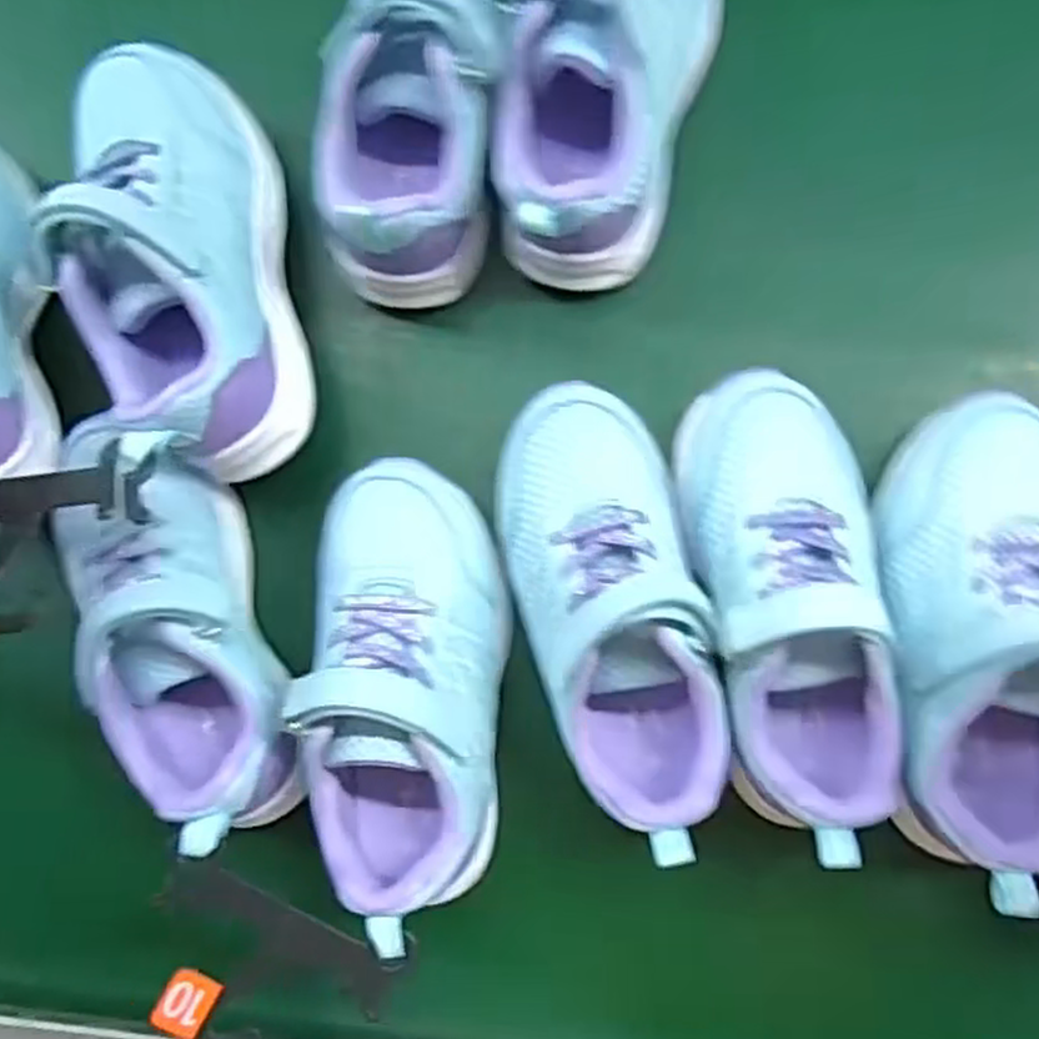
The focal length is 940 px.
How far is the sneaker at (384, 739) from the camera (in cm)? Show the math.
Edges: (419, 461), (383, 962)
Real size parallel to the image plane ≈ 21.0 cm
Apparent size = √((419 − 383)² + (962 − 461)²) = 502 px
Depth = focal length × real size ÷ apparent size = 940 × 21.0 ÷ 502 = 39.3 cm
